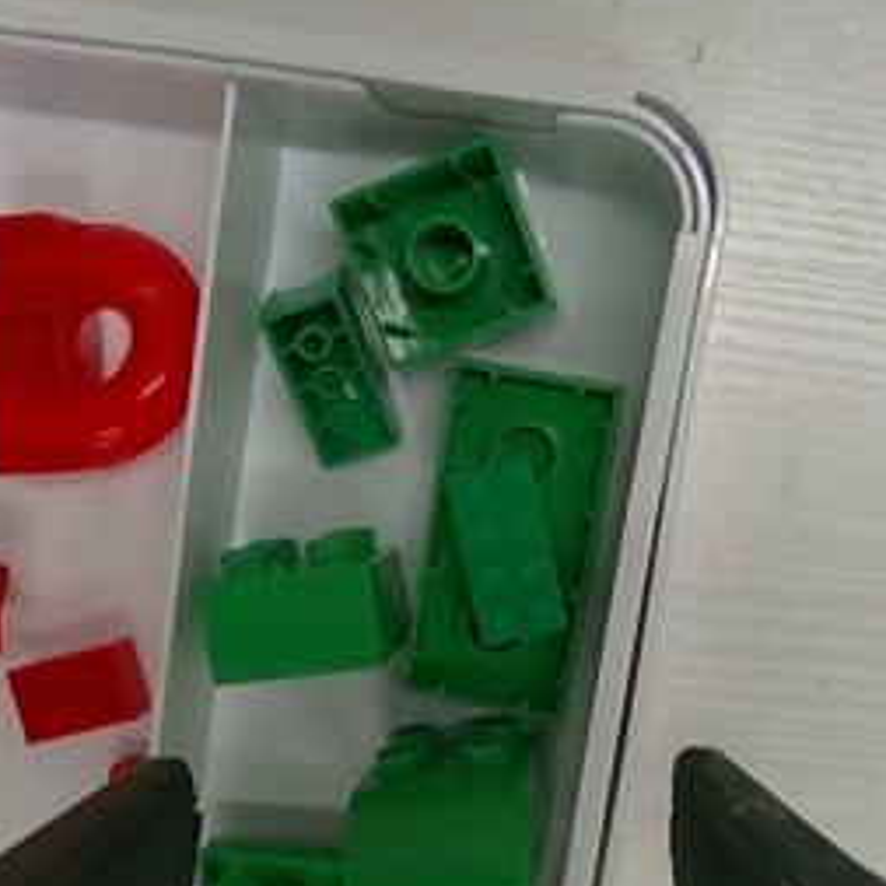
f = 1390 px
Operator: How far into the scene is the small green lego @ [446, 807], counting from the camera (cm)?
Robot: About 24.1 cm.
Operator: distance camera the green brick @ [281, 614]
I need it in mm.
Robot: About 246 mm.
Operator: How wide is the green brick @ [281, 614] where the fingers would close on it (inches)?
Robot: About 1.4 in.
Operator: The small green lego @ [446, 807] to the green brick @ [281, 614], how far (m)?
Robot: About 0.045 m.
